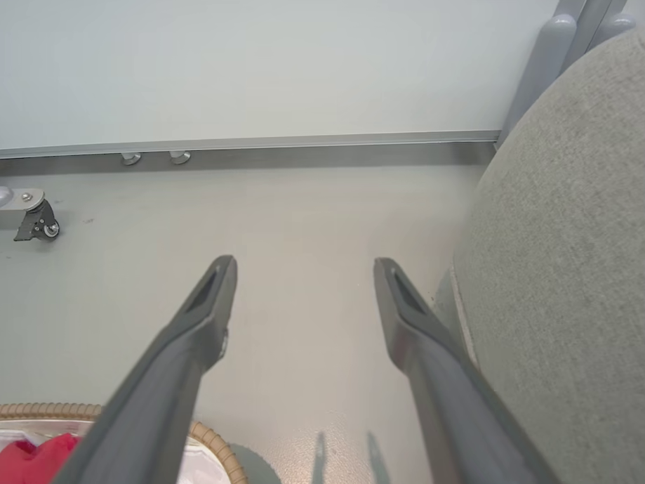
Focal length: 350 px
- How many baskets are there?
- There is one basket.
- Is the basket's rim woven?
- Yes, it looks woven.
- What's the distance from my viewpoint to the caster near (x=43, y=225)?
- The depth is 48.2 cm.
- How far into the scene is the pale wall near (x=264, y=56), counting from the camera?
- The pale wall near (x=264, y=56) sits about 43.2 cm away.
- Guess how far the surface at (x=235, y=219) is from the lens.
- Depth: 52.3 cm.
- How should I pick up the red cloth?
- Pinch a raised fold of it gently and lift it straight up, clear of the basket's rim.
